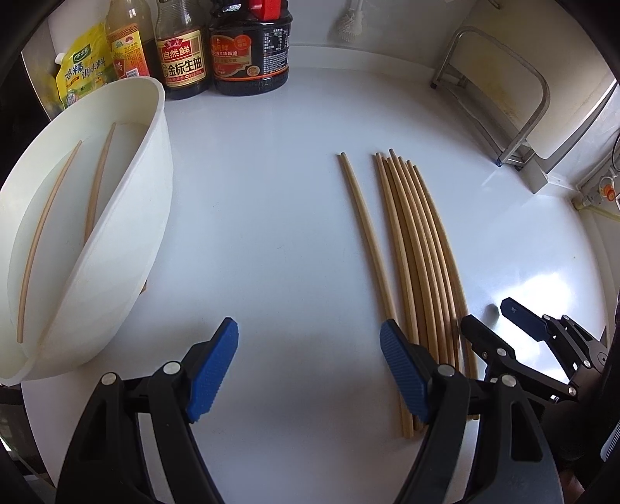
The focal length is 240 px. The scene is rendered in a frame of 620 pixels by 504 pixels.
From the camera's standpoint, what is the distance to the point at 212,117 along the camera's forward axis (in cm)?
21.2

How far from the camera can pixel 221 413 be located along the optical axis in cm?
11.7

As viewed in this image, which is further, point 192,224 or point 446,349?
point 192,224

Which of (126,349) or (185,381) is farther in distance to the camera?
(126,349)

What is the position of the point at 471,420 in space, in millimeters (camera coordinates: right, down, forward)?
(129, 128, 123)

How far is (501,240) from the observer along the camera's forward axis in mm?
191

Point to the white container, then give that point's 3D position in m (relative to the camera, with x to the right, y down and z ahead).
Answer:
(128, 233), at (-0.090, -0.013, 0.092)

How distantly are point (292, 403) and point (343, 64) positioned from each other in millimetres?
433

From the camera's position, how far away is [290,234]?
16.6cm

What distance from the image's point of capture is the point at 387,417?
0.125 metres

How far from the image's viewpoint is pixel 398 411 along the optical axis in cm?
12.6

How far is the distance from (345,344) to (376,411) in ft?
0.169

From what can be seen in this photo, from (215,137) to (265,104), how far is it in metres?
0.075

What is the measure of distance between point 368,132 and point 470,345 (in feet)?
0.736

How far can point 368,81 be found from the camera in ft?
0.917

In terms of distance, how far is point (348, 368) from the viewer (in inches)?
5.36

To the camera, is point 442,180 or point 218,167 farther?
point 442,180

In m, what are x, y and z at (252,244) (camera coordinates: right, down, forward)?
(-0.040, -0.010, 0.161)
